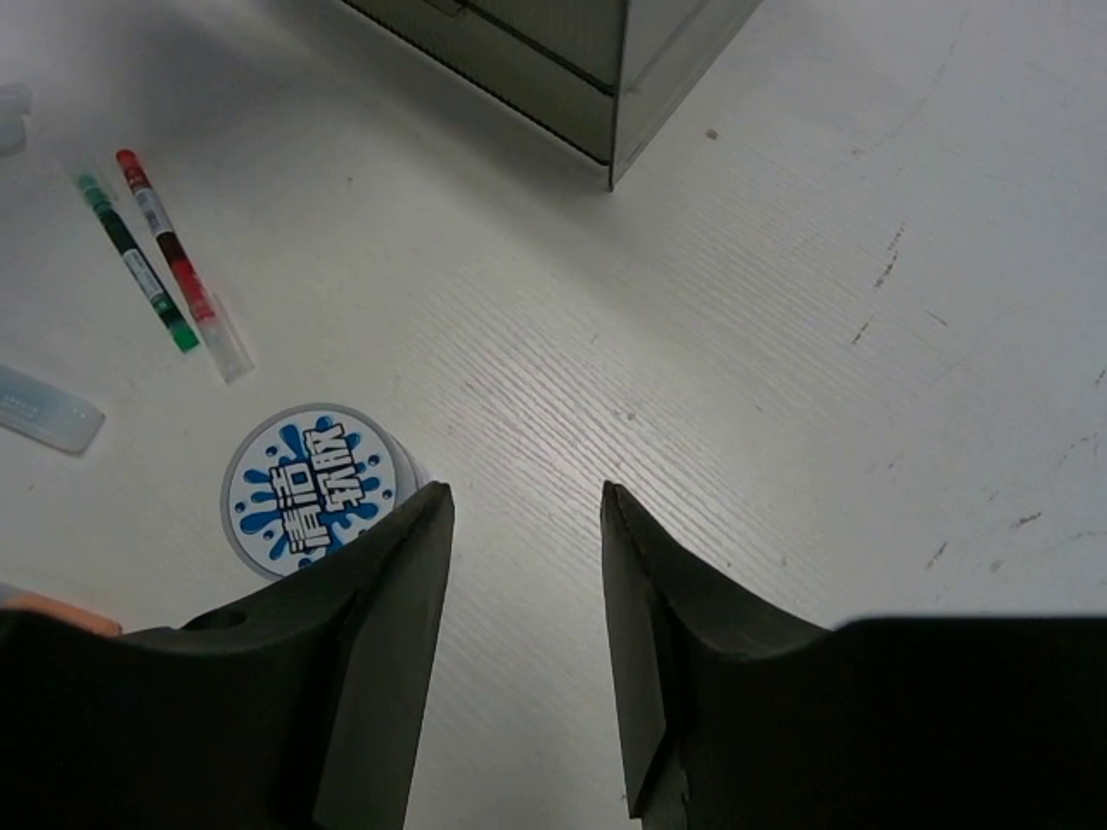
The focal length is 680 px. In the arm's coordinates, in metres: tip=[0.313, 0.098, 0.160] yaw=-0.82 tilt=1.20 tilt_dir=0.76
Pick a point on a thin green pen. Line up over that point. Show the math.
Thin green pen: pixel (87, 182)
Going straight down, the gripper lands at: (544, 571)
Offset right in the image ≈ -0.237 m
Offset up in the image ≈ 0.194 m
Image right, in the arm's axes = (cos(yaw), sin(yaw)) = (cos(-0.82), sin(-0.82)) = (0.682, -0.731)
Image up, in the arm's axes = (-sin(yaw), cos(yaw)) = (0.731, 0.682)
Move = offset right × image right + offset up × image up = -0.237 × (0.682, -0.731) + 0.194 × (0.731, 0.682) = (-0.020, 0.306) m
New position = tip + move = (0.313, 0.098) + (-0.020, 0.306) = (0.293, 0.404) m
Length of the move = √((-0.020)² + 0.306²) = 0.307 m
Already lined up (within 0.02 m)? 0.307 ≥ 0.02, so no
